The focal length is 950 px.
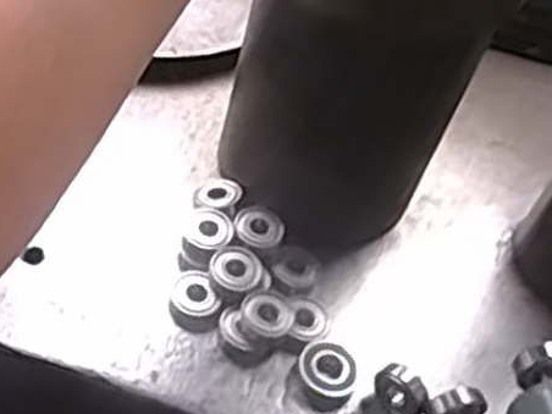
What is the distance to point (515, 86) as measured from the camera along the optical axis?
0.759 metres

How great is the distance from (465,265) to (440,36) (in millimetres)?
204

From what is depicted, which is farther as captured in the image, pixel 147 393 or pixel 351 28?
pixel 147 393

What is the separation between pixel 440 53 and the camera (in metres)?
0.486

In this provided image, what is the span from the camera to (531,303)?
612mm

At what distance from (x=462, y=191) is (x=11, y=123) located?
465 mm

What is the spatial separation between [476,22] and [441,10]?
0.115 ft

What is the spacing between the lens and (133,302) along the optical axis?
559 millimetres

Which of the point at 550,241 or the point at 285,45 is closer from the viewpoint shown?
the point at 285,45

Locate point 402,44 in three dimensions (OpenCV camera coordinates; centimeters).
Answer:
(6.0, -7.8, 46.9)

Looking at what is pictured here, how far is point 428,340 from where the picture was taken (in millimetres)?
592

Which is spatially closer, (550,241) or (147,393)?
(147,393)

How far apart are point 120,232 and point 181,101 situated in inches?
4.95

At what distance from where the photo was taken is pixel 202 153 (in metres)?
0.641

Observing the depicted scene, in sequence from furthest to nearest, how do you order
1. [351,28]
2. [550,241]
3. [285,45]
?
1. [550,241]
2. [285,45]
3. [351,28]

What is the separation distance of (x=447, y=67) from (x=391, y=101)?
0.121 feet

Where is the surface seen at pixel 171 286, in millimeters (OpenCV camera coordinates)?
(-63, 48, 568)

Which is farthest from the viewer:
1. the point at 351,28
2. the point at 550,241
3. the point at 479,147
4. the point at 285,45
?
the point at 479,147

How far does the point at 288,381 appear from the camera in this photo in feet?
1.784

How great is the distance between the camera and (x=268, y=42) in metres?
0.537

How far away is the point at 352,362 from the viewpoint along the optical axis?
1.800ft

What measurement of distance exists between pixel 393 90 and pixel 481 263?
185mm

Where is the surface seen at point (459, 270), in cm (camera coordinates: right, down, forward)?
(11.4, 4.0, 62.9)
